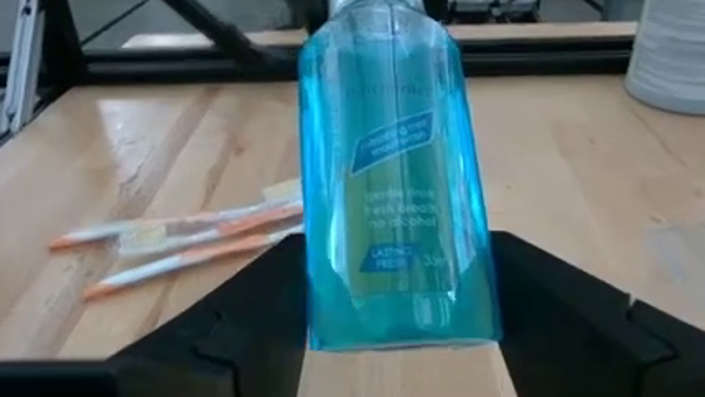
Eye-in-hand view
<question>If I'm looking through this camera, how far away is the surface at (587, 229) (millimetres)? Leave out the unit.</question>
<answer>365</answer>
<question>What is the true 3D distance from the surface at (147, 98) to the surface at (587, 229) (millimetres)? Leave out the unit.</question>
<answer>460</answer>
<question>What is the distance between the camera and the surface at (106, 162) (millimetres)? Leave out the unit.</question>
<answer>466</answer>
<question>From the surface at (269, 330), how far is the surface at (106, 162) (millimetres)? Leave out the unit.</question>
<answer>447</answer>
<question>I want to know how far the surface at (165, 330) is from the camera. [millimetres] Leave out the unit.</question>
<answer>66</answer>
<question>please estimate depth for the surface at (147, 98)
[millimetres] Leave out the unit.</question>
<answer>577</answer>
